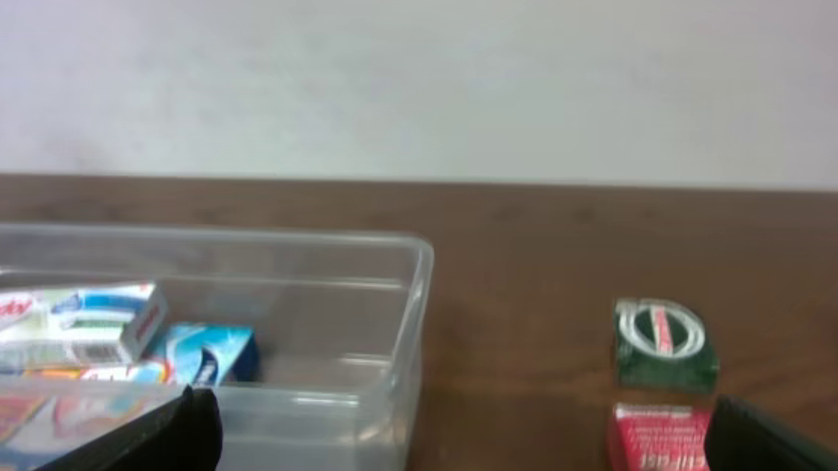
1. Would the test x > width / 2 evaluate to true for the green pack?
yes
2. A vertical line starts at the photo's centre and slides sideways. To reach a side edge without ever crossing the green pack, which way should it slide, left or right?
left
3. For someone facing the lens head-on, which arm, right or left, would have to reach across their body to touch the red box at <657, 433>?
right
